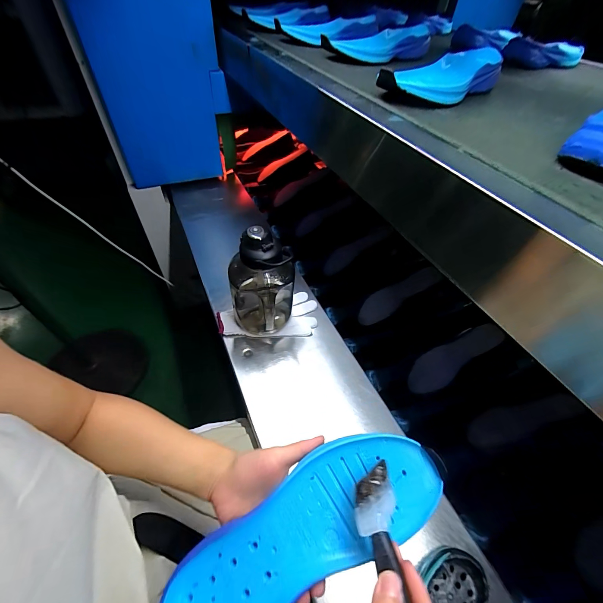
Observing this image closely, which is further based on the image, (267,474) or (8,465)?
(267,474)

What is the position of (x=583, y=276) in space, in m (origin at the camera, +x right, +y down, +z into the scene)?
(0.499, -0.044, 0.527)

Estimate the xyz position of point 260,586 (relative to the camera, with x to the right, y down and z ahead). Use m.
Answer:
(-0.035, 0.240, 0.251)

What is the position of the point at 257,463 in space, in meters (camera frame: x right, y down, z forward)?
(-0.044, 0.160, 0.294)

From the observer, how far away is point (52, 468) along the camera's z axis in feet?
0.66

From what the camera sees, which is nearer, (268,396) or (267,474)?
(267,474)

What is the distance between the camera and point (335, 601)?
384mm

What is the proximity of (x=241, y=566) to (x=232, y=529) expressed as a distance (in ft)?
0.10

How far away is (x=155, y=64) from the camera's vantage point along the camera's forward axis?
31.19 inches

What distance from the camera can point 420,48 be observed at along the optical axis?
661 mm

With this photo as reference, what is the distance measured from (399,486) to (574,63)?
101.7 centimetres

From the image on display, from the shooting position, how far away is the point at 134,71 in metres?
0.90

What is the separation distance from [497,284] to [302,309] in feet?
1.41

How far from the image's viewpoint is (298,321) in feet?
2.20

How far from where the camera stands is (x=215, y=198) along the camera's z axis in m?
1.01

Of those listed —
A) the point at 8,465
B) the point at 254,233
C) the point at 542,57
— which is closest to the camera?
the point at 8,465

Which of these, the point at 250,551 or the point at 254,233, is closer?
the point at 250,551

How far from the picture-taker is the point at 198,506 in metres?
0.41

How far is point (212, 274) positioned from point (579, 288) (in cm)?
77.6

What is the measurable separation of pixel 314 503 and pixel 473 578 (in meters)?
0.29

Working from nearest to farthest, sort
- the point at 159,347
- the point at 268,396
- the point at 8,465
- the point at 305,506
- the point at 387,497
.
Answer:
the point at 8,465
the point at 387,497
the point at 305,506
the point at 268,396
the point at 159,347

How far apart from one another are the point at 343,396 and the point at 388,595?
37.6 centimetres

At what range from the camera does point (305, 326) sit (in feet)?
2.17
